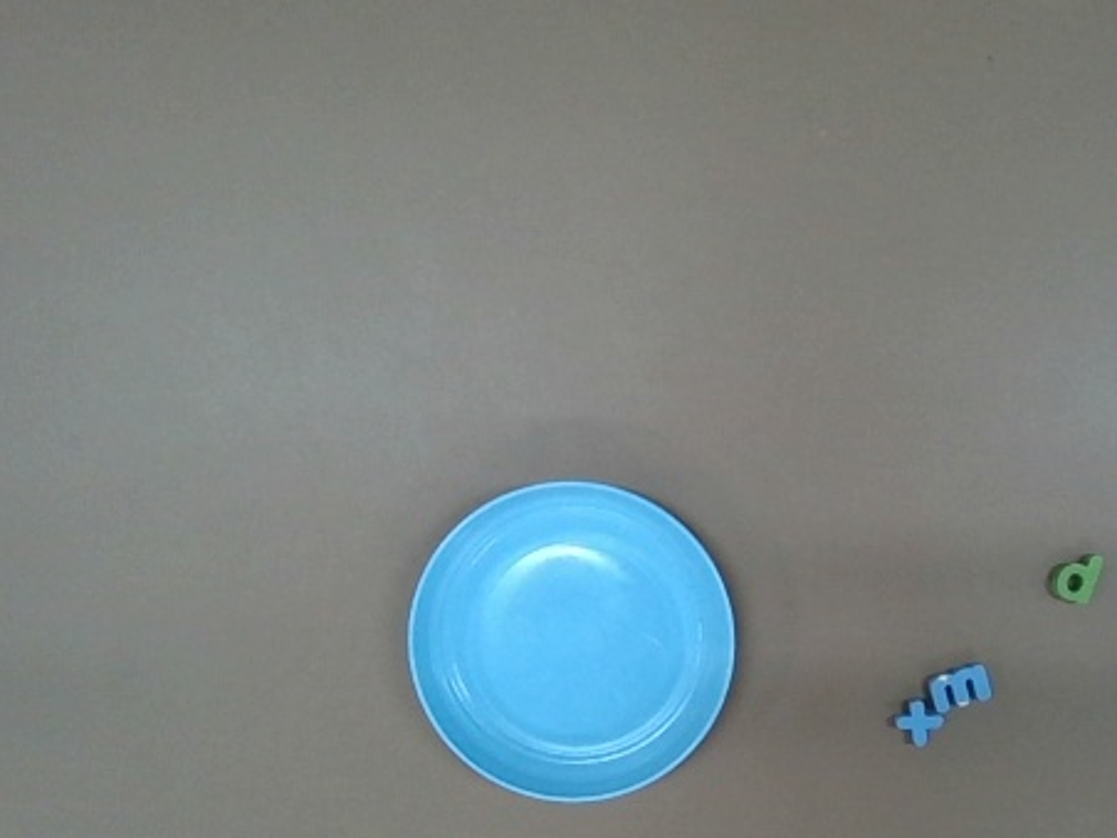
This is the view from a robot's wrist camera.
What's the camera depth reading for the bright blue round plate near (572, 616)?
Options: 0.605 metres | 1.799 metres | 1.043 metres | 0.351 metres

0.605 metres

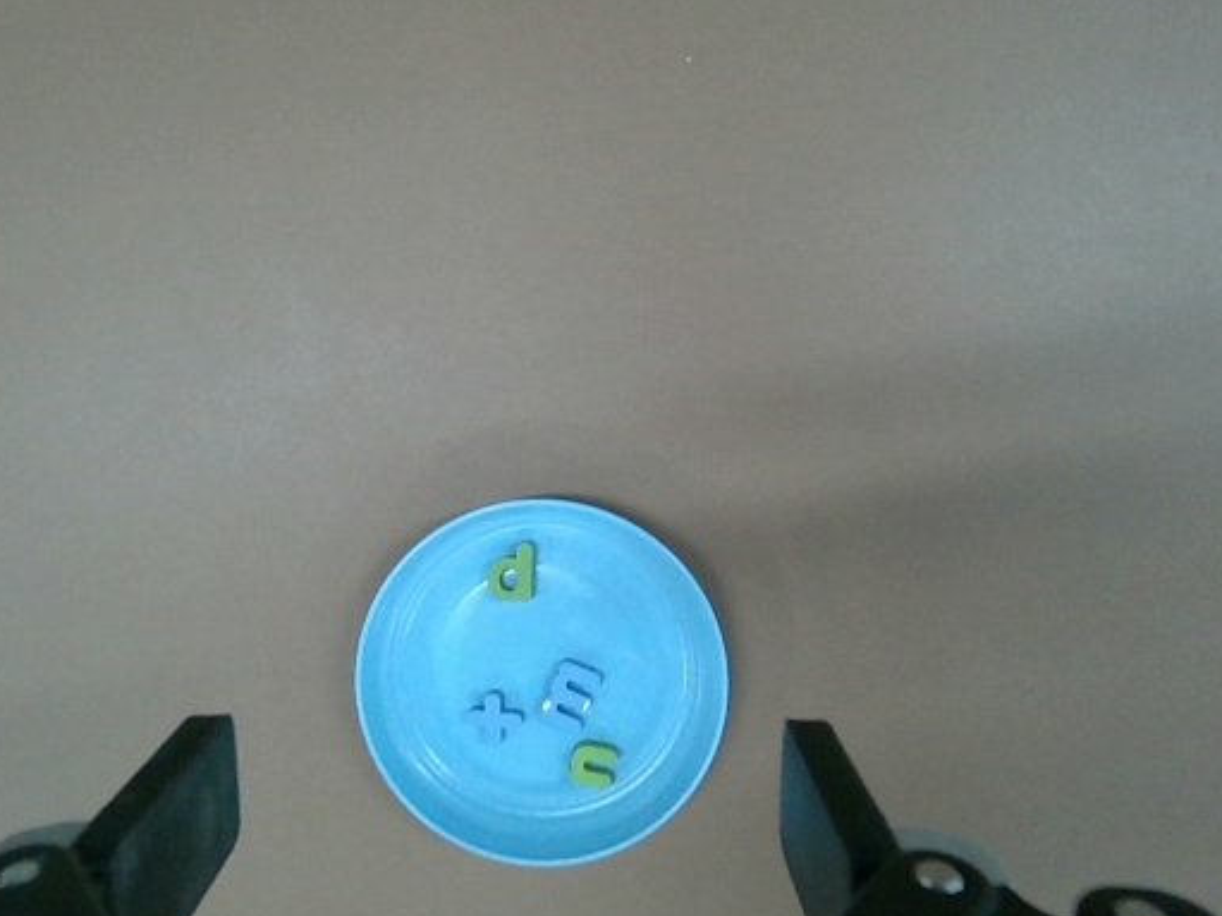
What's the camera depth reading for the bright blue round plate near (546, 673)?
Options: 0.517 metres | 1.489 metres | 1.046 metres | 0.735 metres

0.517 metres

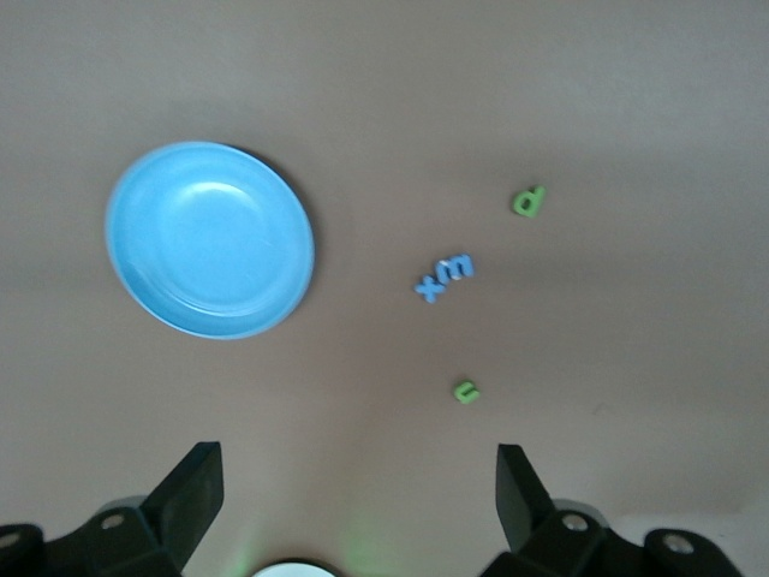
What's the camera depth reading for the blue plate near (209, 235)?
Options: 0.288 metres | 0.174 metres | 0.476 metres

0.476 metres

